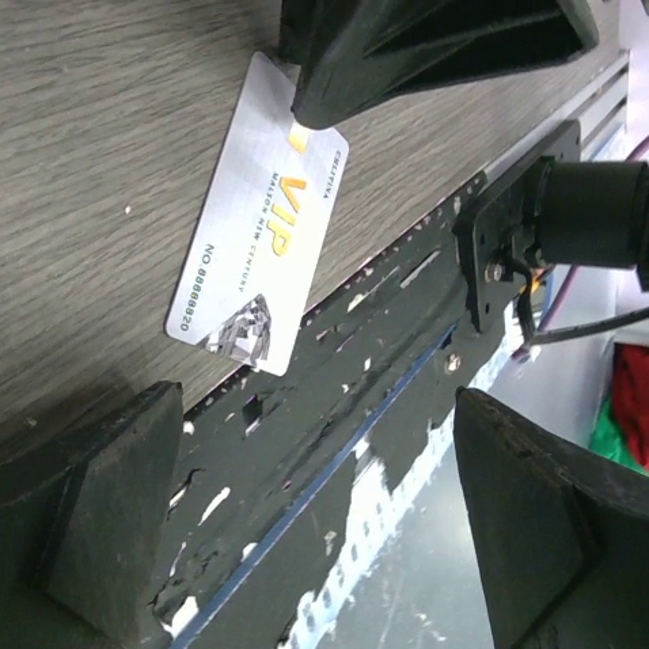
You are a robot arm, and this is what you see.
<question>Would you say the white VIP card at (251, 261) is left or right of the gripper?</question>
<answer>left</answer>
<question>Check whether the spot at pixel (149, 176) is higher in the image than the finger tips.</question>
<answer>yes</answer>
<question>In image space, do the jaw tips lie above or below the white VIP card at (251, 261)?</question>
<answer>below</answer>
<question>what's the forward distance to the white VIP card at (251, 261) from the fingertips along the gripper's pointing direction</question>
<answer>47 mm</answer>
